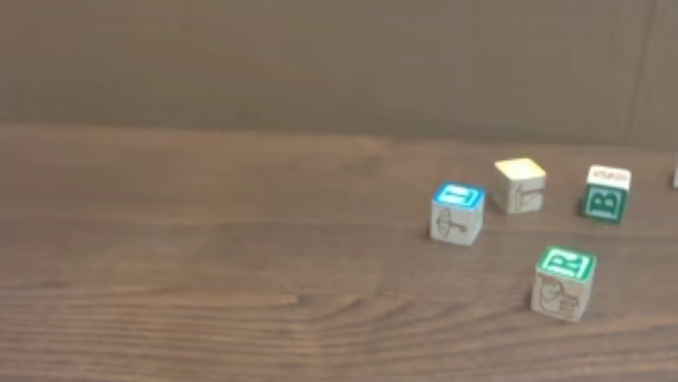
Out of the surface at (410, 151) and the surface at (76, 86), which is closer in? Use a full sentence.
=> When the surface at (410, 151) and the surface at (76, 86) are compared by distance to the camera, the closer is the surface at (410, 151).
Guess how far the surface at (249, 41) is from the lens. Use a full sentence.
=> The camera is separated from the surface at (249, 41) by 63.8 cm.
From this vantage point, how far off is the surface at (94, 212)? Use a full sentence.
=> The distance from the camera to the surface at (94, 212) is 51.5 cm.
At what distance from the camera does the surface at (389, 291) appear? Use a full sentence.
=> Measured from the camera, the surface at (389, 291) is 40.8 cm away.
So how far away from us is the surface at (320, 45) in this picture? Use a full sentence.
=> The camera's distance to the surface at (320, 45) comes out to 62.4 cm.
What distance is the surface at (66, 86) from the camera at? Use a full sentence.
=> The camera is separated from the surface at (66, 86) by 71.0 cm.
